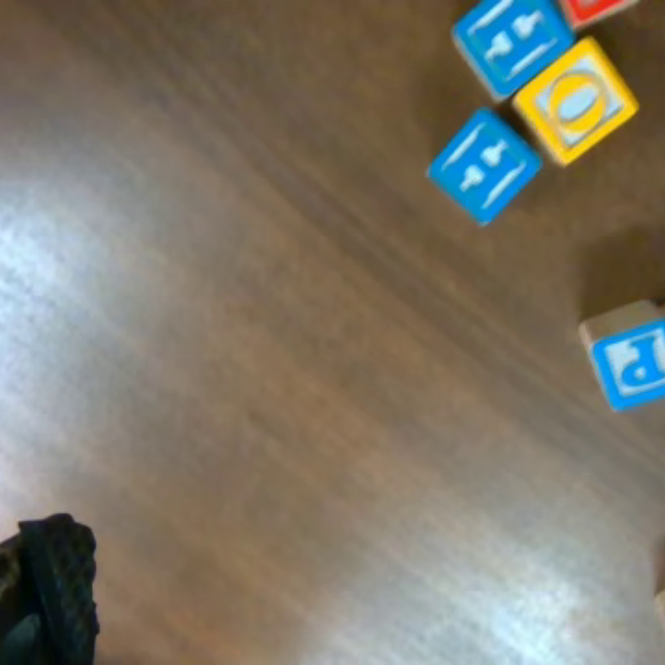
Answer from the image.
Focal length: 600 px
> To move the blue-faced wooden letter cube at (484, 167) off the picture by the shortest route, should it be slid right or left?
right
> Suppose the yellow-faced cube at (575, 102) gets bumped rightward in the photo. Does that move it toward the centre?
no
